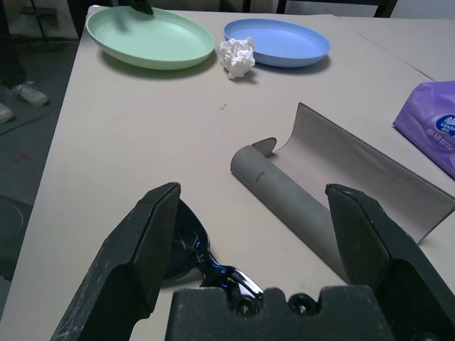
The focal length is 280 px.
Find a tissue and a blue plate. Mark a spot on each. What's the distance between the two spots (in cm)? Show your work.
Tissue: pixel (236, 52), depth ~ 38.8 cm
Blue plate: pixel (285, 44), depth ~ 51.4 cm
Difference in the image plane ~ 11.8 cm
Depth difference = 51.4 - 38.8 = 12.6 cm
Total distance = sqrt(difference in the image plane**2 + depth difference**2) = sqrt(11.8**2 + 12.6**2) = 17.3 cm
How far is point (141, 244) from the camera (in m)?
0.09
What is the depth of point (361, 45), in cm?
58.2
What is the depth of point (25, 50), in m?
1.98
